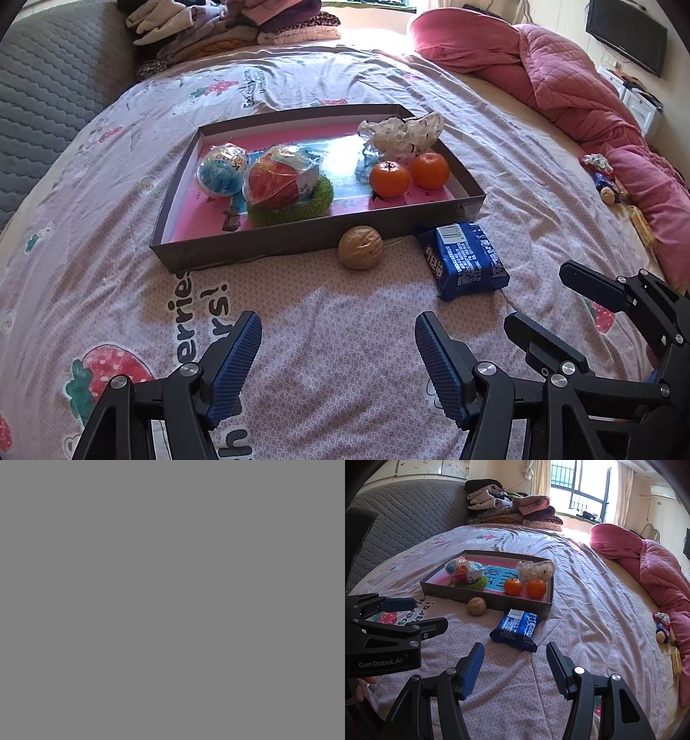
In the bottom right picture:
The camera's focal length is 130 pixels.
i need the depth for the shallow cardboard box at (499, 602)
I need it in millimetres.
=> 230 millimetres.
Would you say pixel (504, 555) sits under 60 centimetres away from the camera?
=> Yes.
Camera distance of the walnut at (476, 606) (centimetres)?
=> 21.5 centimetres.
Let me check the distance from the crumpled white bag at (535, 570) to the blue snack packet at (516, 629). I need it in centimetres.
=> 14.6 centimetres.
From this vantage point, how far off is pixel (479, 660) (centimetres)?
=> 10.1 centimetres.
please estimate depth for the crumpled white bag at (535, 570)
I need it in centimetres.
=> 26.6 centimetres.
